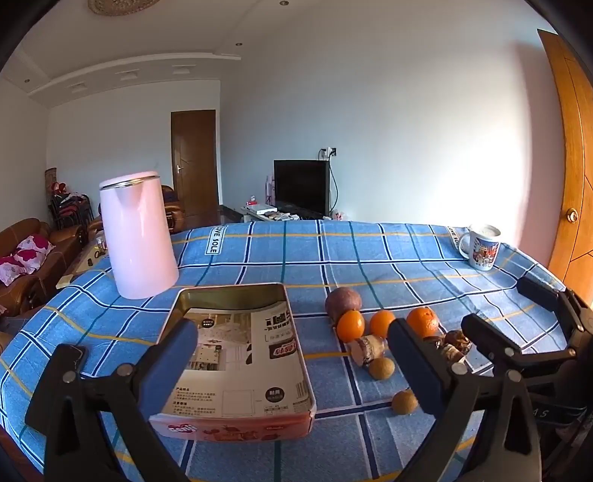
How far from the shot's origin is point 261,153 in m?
2.765

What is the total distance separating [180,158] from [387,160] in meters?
3.713

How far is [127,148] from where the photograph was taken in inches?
116.39

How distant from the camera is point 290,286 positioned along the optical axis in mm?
388

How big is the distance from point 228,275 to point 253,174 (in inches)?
112.51

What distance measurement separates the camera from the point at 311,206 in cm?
190.5

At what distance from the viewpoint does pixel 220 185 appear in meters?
4.327

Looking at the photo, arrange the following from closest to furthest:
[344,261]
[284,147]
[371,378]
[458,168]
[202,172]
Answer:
[371,378], [344,261], [458,168], [284,147], [202,172]

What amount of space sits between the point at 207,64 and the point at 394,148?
3.456 meters

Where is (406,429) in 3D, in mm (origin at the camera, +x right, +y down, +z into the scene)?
(102, 169, 139)

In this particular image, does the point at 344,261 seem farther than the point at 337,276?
Yes

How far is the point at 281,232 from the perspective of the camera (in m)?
0.516

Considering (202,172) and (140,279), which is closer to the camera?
(140,279)

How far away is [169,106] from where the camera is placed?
320.9cm

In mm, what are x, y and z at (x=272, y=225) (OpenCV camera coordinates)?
(-55, -35, 529)

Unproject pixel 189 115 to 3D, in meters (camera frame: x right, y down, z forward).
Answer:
(-1.978, -2.386, 3.511)

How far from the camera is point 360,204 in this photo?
5.535 ft

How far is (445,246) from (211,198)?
14.424 ft

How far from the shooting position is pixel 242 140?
3.170 meters

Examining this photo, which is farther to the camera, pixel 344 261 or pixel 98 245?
pixel 98 245

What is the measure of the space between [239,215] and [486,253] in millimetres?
3612

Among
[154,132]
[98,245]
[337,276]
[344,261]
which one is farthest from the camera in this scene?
[154,132]

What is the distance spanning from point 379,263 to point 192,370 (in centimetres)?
40.6
